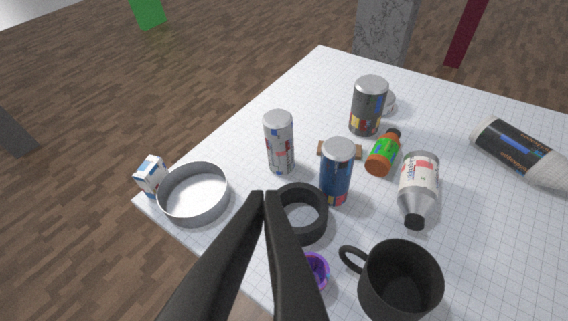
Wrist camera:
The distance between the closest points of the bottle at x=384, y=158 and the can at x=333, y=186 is 2.3 inches.
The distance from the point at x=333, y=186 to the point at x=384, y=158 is 5.1 inches.
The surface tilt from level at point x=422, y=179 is 3°.
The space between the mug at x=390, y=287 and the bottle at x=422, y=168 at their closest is 2.4 inches.
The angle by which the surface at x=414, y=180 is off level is 23°.
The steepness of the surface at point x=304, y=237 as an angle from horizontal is 90°.
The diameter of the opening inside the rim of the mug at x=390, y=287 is 3.5 inches.
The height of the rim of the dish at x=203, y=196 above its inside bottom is 1.3 inches.
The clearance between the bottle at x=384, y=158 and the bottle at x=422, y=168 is 0.6 inches.
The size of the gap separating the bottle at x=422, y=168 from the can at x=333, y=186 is 3.2 inches.
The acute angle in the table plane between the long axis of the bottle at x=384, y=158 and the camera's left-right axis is 59°.
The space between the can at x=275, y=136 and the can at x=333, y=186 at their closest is 2.7 inches.
